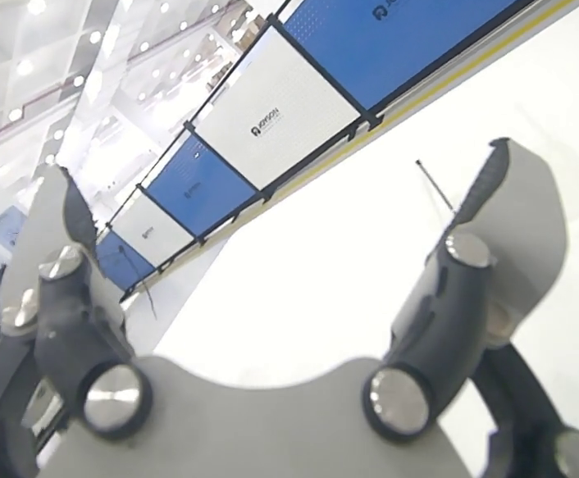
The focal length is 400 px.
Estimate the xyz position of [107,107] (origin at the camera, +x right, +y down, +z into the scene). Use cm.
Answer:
(-406.4, -298.0, 765.8)

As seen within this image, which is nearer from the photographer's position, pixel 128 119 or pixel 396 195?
pixel 396 195

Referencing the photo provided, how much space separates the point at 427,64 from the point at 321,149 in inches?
40.49

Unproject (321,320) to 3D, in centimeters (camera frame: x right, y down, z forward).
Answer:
(3.3, 7.0, 38.9)

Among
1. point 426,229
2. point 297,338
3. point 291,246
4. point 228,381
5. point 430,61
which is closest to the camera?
point 426,229

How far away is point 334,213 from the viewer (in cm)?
52.3

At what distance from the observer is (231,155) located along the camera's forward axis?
3.210 metres

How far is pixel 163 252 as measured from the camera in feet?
14.534

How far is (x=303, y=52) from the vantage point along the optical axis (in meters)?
2.333

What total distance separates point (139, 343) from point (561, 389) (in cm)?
334.9

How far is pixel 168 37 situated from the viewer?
7.902m

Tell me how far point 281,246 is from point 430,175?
0.271m

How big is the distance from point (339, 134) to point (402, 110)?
0.555m

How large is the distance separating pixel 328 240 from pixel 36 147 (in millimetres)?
8836

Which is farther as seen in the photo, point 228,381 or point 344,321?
point 228,381

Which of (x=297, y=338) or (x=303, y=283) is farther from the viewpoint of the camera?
(x=303, y=283)

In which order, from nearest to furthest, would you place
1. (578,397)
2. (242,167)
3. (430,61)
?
(578,397) → (430,61) → (242,167)

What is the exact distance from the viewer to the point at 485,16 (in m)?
1.895

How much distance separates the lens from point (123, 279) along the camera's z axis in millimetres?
5073

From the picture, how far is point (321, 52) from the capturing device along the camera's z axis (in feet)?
7.558

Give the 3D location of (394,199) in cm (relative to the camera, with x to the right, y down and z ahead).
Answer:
(12.0, -5.0, 42.4)

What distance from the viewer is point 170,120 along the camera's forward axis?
7.969 meters

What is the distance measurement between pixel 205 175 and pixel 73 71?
6.427 m
